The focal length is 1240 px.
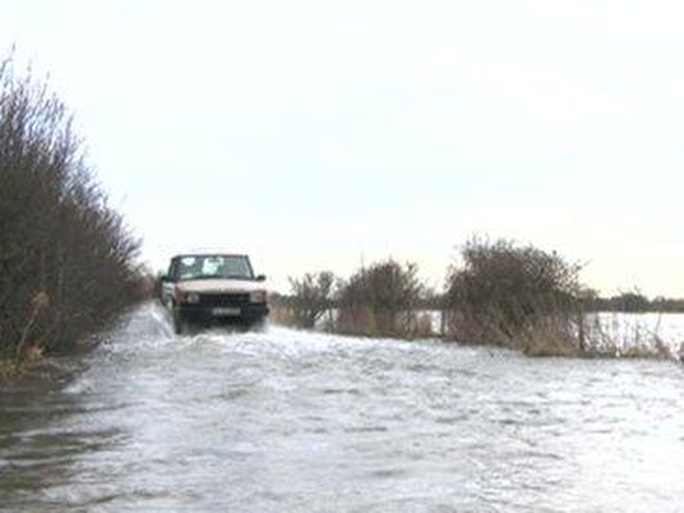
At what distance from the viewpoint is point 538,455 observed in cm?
1053

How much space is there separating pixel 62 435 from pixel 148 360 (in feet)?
30.0

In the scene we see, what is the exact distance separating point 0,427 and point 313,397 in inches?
168

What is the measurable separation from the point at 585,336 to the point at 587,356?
2.08ft

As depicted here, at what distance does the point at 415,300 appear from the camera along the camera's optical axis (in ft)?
118

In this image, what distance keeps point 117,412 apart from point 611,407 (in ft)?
19.7

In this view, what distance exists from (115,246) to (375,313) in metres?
8.66

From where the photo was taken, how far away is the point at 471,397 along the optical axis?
15768 mm

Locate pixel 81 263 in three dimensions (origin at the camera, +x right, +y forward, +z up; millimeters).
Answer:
(-4704, 22351, -120)

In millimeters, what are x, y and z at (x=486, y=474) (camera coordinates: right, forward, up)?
(1103, 9432, -1669)

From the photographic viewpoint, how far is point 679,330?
1089 inches

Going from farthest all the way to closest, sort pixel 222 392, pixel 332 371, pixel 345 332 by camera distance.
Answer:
pixel 345 332
pixel 332 371
pixel 222 392

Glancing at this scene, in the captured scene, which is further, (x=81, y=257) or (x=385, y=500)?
(x=81, y=257)

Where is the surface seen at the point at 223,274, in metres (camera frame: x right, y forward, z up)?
(-2.80, 29.35, -0.42)

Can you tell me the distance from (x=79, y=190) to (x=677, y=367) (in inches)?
506

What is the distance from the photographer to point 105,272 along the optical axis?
26.9 meters

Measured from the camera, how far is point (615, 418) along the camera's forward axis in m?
13.8

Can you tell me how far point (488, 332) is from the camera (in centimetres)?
3010

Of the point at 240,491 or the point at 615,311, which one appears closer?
the point at 240,491

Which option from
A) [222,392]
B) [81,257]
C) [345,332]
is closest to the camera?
[222,392]

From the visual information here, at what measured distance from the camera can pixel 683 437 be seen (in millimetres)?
12248

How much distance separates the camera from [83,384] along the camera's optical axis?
53.7 ft

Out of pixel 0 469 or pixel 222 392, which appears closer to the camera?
pixel 0 469
